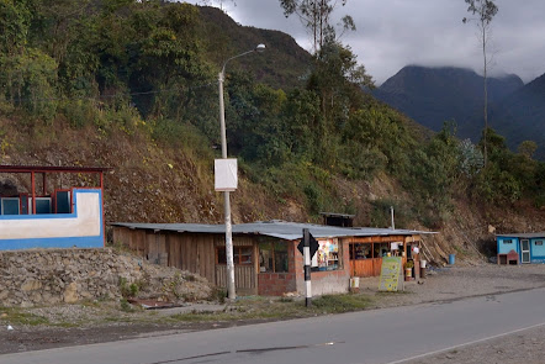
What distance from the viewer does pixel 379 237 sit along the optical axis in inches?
1332

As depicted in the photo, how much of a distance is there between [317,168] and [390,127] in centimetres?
1169

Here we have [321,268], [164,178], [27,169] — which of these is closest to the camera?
[27,169]

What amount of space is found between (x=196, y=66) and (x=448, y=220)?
25.7 meters

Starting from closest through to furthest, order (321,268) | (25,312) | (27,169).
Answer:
(25,312) → (27,169) → (321,268)

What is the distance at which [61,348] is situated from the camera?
1474 cm

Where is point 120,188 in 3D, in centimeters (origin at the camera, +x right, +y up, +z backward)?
(-739, -31, -3381)

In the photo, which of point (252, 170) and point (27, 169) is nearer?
point (27, 169)

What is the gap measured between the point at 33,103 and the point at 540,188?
160 feet

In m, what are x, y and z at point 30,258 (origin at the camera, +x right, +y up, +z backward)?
(-7.83, -2.47, -22.44)

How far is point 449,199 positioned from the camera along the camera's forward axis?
56894 millimetres

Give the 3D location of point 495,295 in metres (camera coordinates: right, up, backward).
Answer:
(9.69, -4.95, -30.38)

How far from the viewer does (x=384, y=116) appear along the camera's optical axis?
188 ft

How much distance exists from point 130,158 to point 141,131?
7.94 ft

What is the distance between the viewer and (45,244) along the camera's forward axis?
23.9 m

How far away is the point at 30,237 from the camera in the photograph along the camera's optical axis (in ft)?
77.3

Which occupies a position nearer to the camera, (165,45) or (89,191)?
(89,191)

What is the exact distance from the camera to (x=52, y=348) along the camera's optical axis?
1475 cm

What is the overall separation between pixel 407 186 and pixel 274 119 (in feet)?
45.7

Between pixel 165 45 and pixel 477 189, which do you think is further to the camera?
pixel 477 189

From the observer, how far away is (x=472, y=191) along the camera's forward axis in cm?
6266

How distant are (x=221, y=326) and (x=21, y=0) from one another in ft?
79.5

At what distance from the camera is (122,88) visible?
4044cm
